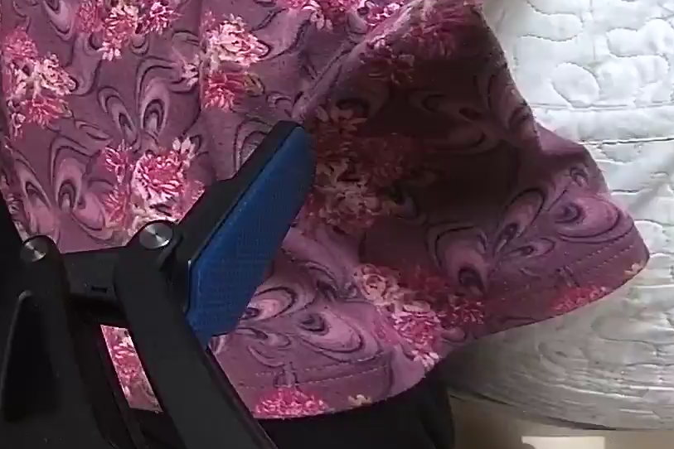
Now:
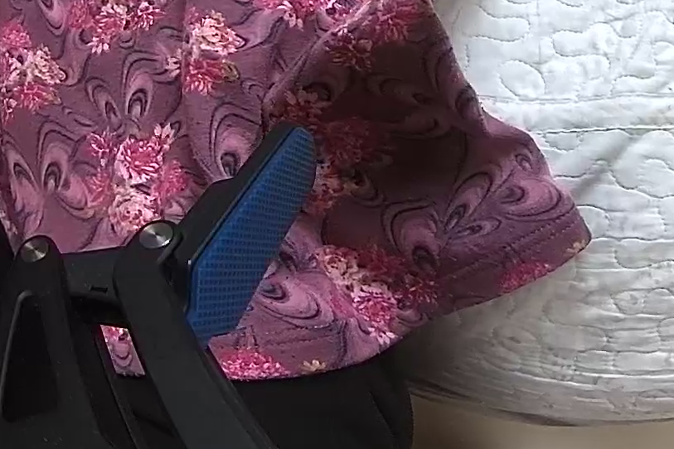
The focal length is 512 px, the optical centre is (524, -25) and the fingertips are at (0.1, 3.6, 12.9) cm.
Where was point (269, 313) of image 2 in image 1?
[308, 347]
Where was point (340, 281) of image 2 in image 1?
[380, 302]
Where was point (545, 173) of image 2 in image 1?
[603, 190]
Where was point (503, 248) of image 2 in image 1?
[558, 271]
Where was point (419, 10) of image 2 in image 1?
[469, 22]
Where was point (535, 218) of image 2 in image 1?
[593, 239]
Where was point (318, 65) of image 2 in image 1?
[353, 79]
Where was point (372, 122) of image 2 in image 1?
[414, 138]
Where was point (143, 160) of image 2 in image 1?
[162, 177]
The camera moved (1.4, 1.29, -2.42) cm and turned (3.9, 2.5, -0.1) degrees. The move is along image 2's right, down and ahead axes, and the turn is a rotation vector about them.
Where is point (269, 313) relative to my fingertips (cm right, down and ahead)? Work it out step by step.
Same point in image 1: (308, 347)
Lens distortion: too large to triangulate
Depth ≈ 15.0 cm
Right of the camera ≈ -10.1 cm
Down from the camera ≈ 13.3 cm
From the fingertips = (right, down, depth) - fingertips = (-10.1, 13.3, 15.0) - (0.1, 3.6, 12.9) = (-10.2, 9.7, 2.1) cm
If I closed now, would that point be between the fingertips? no
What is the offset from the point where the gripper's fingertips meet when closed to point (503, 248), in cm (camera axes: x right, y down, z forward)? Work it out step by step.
Same point in image 1: (558, 271)
Lens distortion: too large to triangulate
Depth ≈ 19.2 cm
Right of the camera ≈ -0.8 cm
Down from the camera ≈ 11.4 cm
From the fingertips = (right, down, depth) - fingertips = (-0.8, 11.4, 19.2) - (0.1, 3.6, 12.9) = (-0.9, 7.8, 6.3) cm
If I closed now, would that point be between the fingertips? no
